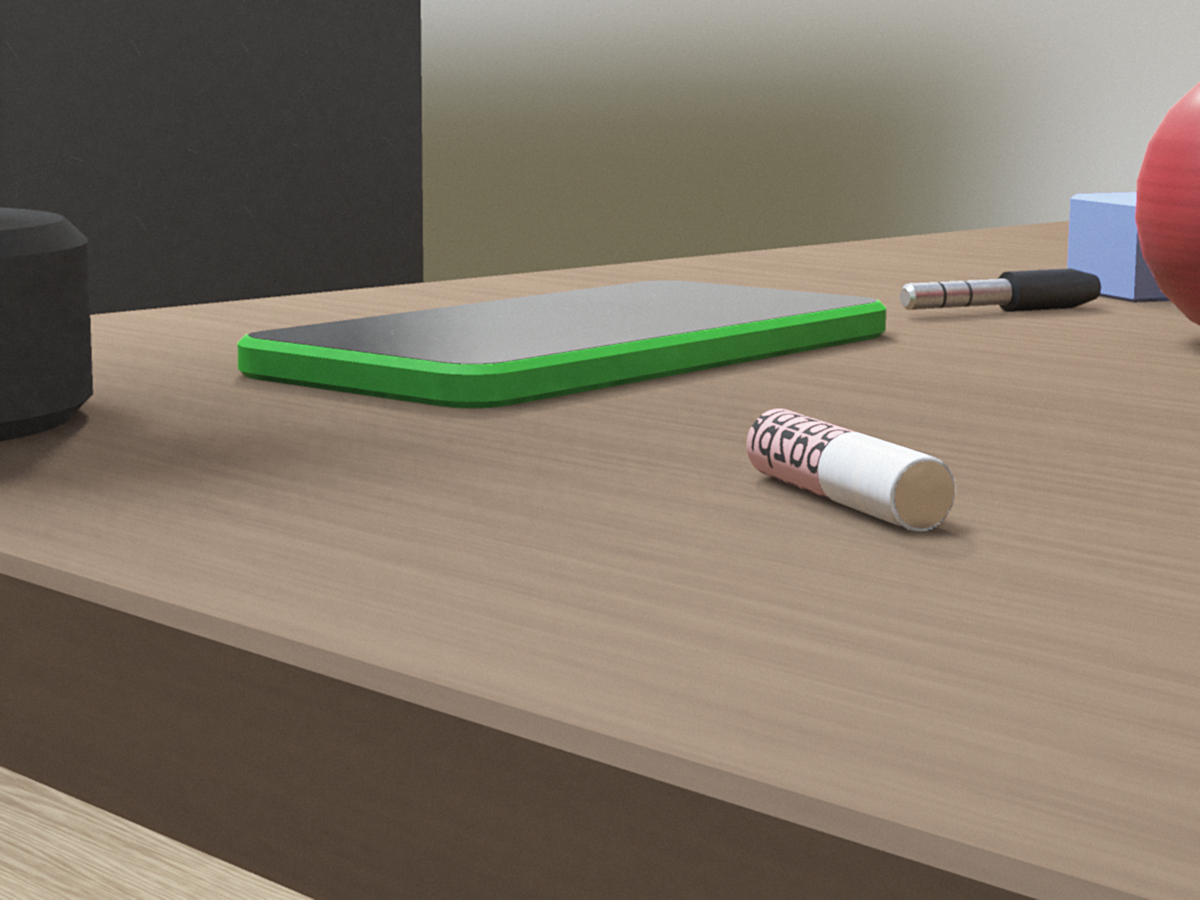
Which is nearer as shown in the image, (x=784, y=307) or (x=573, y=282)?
(x=784, y=307)

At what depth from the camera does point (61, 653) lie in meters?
0.289

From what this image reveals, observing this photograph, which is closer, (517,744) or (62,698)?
(517,744)

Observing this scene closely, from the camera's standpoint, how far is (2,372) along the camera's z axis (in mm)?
374

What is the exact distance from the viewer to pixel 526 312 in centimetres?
49.1

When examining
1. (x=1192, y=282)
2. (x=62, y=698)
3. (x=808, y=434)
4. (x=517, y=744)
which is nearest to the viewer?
(x=517, y=744)

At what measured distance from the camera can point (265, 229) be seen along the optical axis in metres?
5.258

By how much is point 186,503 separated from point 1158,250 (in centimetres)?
24.4

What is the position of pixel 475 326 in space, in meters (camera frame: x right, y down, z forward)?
(-0.025, -0.025, 0.467)

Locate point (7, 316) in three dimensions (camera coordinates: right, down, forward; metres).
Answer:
(-0.097, -0.022, 0.374)

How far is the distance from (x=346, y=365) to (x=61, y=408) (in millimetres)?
61

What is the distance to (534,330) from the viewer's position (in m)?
0.462

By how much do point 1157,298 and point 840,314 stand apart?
0.126m

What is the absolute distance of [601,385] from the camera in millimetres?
439

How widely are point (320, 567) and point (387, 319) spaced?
0.190m

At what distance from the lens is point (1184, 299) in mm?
489

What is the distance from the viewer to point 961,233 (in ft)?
2.582
